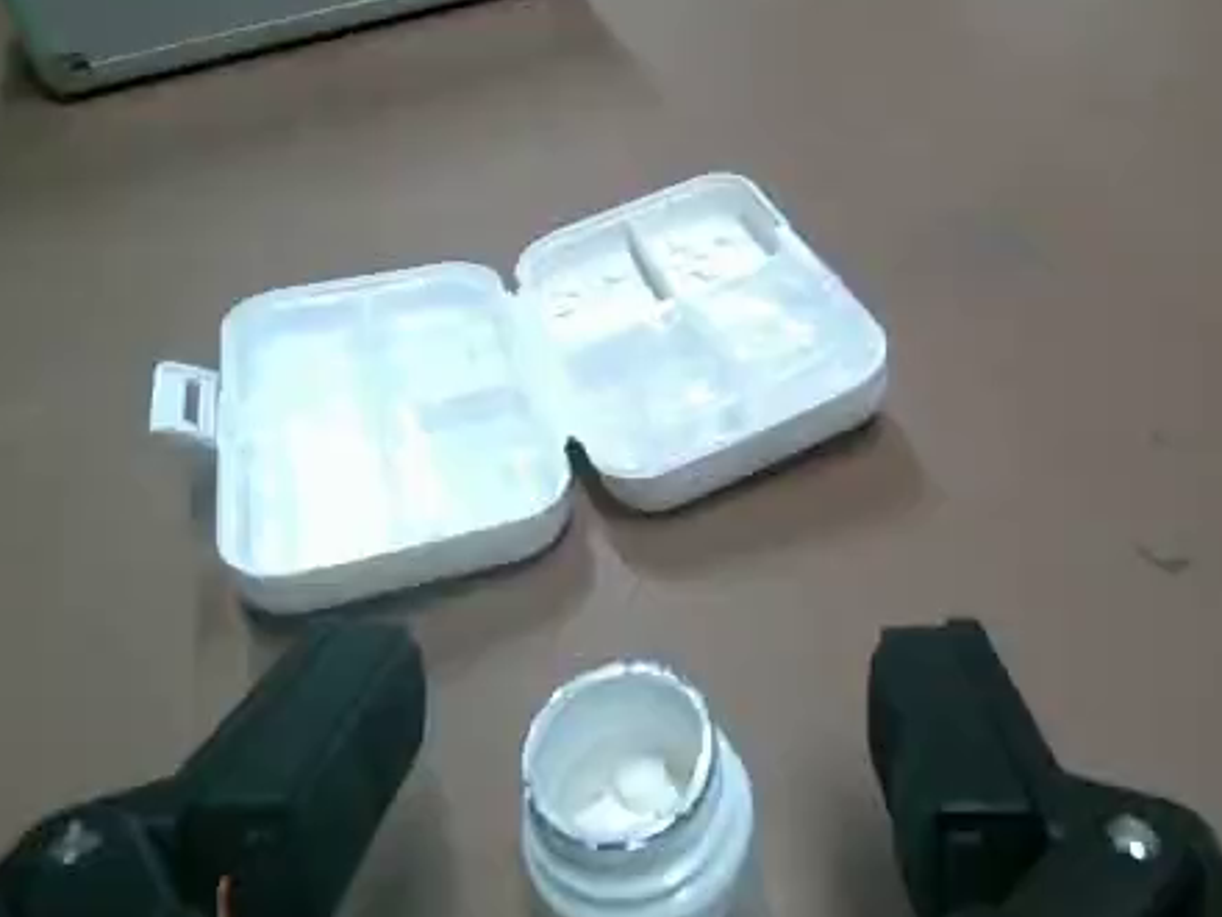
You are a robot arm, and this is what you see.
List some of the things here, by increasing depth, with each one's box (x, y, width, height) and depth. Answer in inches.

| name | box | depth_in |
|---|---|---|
| white pill | [614, 756, 64, 61] | 5.9 |
| white plastic pill box | [150, 175, 736, 436] | 10.2 |

